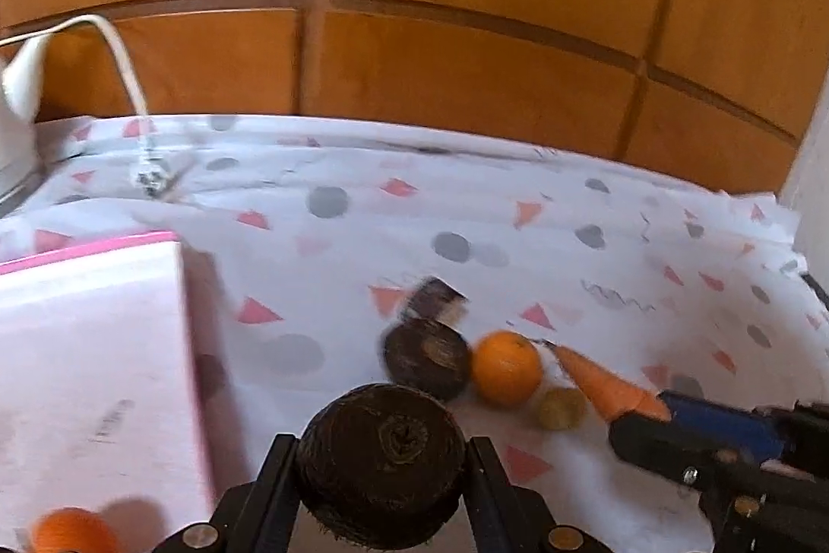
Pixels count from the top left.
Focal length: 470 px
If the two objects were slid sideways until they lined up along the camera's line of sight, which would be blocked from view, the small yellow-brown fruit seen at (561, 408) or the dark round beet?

The small yellow-brown fruit.

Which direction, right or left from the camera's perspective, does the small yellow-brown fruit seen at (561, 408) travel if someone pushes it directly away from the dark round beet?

Right.

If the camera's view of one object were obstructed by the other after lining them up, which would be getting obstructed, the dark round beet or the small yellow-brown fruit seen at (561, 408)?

The small yellow-brown fruit.

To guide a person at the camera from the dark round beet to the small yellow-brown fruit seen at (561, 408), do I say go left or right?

Right.

